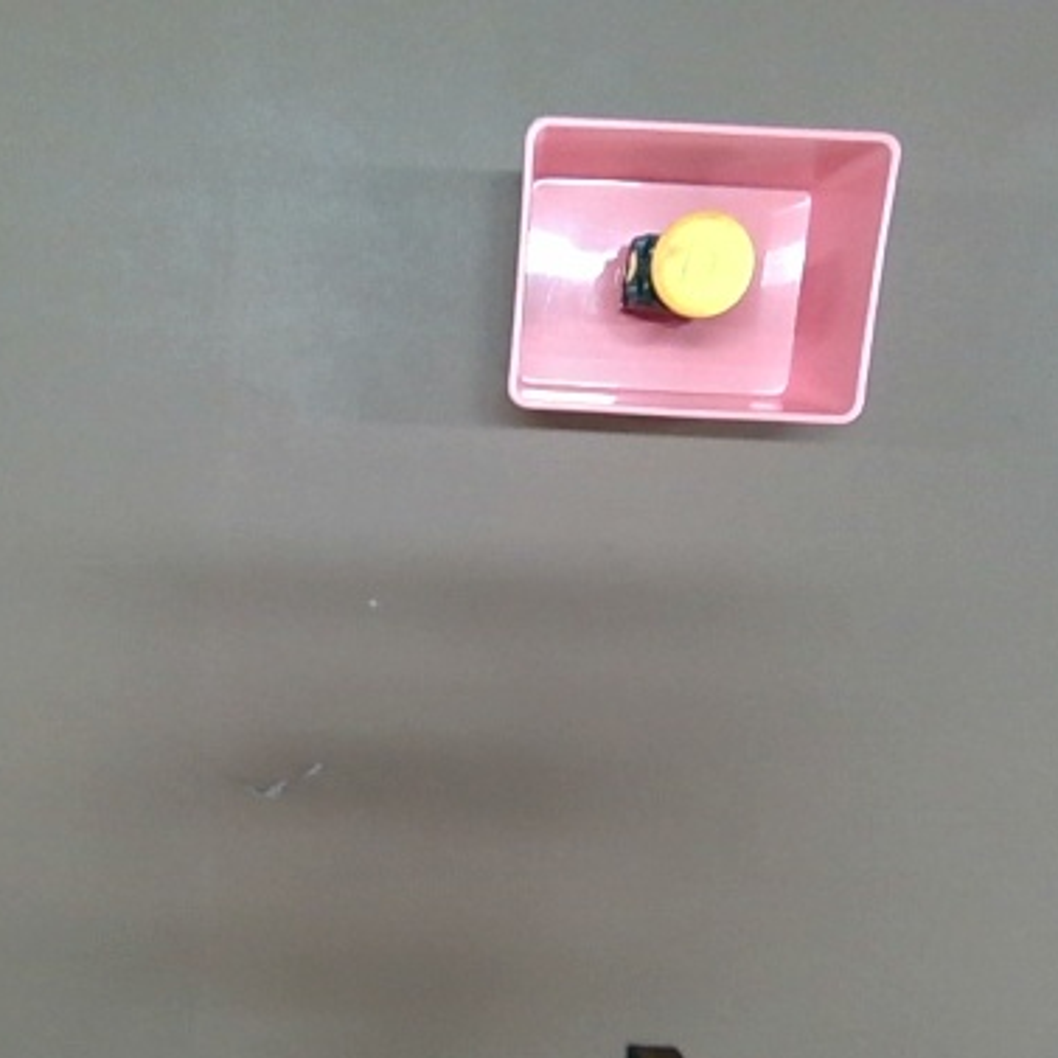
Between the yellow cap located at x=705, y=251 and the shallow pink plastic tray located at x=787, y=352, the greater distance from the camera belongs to the shallow pink plastic tray.
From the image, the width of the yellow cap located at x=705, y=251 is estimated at 3.9 centimetres.
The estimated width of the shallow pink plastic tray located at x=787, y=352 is 15.1 centimetres.
